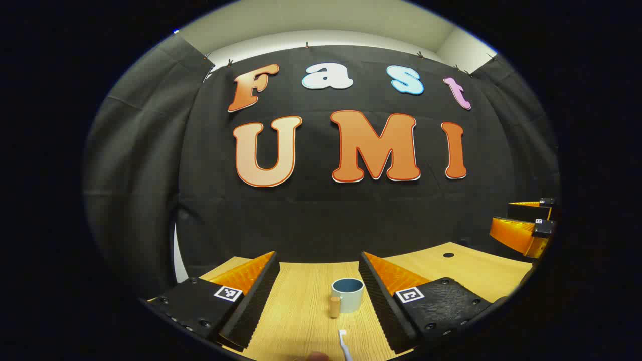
- If you measured straight from the spot at (336, 145) to the spot at (292, 113) with a ruler, what would you get in cm?
- Approx. 25.5 cm.
- How far into the scene is the spot at (292, 113), counting from the camera in cm?
- Approx. 63.4 cm.
- How far away from the viewer does the spot at (191, 157) sit in cm?
- Approx. 64.1 cm.
- What is the true 3D distance from the spot at (272, 97) to the spot at (312, 159) in cm?
- Approx. 40.5 cm.
- what is distance of the spot at (336, 145) to the camera
Use cm.
- Approx. 63.6 cm.
- If I drew a straight line from the spot at (191, 157) to the spot at (271, 67), how long would it be in cm?
- Approx. 70.4 cm.
